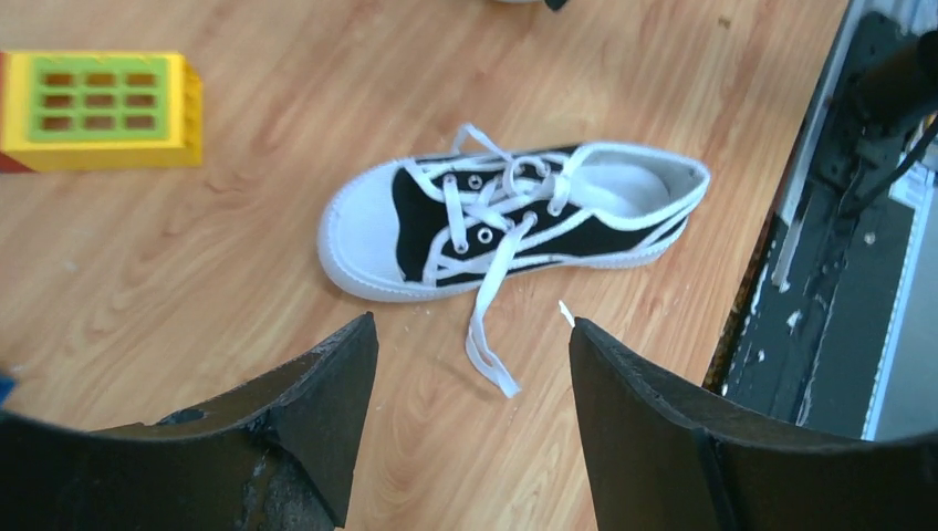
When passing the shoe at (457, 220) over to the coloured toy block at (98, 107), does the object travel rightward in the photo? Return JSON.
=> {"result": "no"}
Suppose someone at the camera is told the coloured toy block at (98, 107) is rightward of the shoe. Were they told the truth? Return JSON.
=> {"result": "no"}
